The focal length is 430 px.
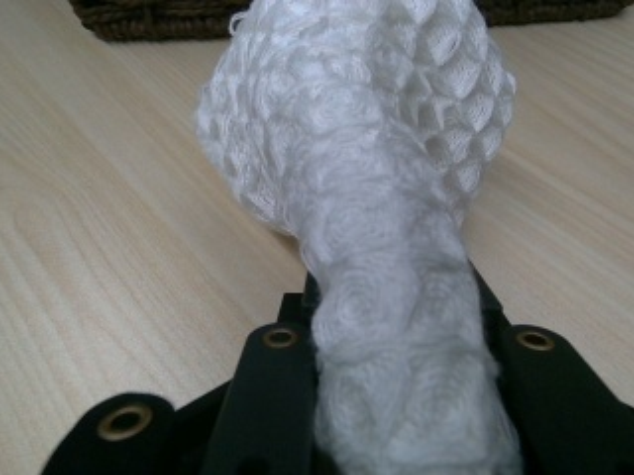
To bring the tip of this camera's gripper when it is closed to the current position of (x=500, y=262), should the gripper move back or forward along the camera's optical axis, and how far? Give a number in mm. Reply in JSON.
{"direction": "forward", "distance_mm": 33}

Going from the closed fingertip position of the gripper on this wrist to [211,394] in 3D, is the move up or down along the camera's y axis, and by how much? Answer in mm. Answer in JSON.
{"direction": "down", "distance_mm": 21}

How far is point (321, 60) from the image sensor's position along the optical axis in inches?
3.46

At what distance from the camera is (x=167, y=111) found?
18.4cm

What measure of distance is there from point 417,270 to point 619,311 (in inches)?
4.23

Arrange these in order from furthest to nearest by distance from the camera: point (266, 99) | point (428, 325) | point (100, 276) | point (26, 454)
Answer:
point (100, 276)
point (26, 454)
point (266, 99)
point (428, 325)

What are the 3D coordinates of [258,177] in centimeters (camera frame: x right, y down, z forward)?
(-1.4, -1.5, 10.7)

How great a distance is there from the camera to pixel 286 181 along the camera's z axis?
0.090m

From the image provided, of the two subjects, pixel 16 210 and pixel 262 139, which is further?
pixel 16 210

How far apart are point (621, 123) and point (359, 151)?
15.3cm

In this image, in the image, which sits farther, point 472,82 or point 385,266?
point 472,82

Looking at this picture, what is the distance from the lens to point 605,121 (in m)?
0.172

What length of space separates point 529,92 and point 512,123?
0.070ft

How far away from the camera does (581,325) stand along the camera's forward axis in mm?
132

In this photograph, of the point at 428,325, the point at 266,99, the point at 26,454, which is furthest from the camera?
the point at 26,454

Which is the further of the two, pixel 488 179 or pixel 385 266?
pixel 488 179

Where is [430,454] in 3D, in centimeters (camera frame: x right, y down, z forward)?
(1.5, 2.8, 5.4)

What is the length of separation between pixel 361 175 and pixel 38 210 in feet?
0.459

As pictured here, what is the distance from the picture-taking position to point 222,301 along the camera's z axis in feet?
0.468

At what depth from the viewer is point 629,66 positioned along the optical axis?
0.611 feet

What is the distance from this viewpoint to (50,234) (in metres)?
0.158

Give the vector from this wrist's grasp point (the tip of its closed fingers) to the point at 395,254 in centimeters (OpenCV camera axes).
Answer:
(-0.2, -0.4, -4.3)

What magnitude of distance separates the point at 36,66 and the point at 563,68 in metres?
0.239

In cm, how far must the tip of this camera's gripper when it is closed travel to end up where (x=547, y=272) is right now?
7.0

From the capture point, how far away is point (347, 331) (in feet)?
0.218

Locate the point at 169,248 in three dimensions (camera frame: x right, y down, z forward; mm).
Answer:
(-51, 4, 153)
